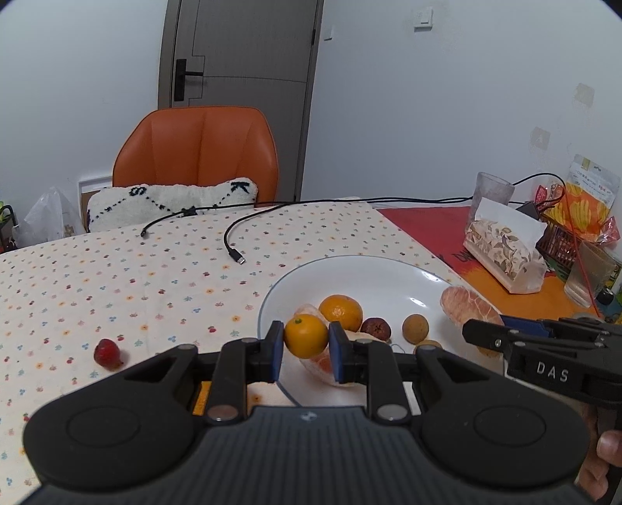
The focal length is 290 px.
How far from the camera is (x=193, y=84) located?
1.228 m

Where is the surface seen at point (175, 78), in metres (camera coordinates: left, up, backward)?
(0.688, 0.938, -1.166)

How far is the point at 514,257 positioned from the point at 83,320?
0.532 metres

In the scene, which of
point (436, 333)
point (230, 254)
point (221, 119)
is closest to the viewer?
point (436, 333)

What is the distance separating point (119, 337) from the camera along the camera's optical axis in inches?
8.39

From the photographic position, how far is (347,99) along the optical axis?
1270 millimetres

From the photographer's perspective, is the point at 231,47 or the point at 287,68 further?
the point at 287,68

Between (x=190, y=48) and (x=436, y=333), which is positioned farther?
(x=190, y=48)

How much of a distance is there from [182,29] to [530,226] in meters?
1.647

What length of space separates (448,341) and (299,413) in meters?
0.229

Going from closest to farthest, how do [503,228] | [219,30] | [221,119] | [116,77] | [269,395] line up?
[269,395] < [503,228] < [221,119] < [116,77] < [219,30]

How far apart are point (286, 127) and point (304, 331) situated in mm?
1688

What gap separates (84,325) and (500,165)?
97.9 cm

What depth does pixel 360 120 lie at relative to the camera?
1220 mm

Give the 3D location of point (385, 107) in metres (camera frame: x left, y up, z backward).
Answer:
(-0.323, 0.636, -1.061)

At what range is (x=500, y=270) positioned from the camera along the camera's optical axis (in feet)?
1.181

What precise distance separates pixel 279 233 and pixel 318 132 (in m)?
1.346

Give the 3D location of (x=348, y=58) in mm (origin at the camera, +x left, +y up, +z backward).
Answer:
(-199, 1005, -1184)

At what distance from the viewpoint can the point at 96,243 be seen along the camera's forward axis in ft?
1.102

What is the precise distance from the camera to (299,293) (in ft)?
0.841

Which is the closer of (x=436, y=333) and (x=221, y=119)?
(x=436, y=333)

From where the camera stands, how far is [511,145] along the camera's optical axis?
2.081 ft

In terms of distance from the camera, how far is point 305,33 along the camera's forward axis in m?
1.316
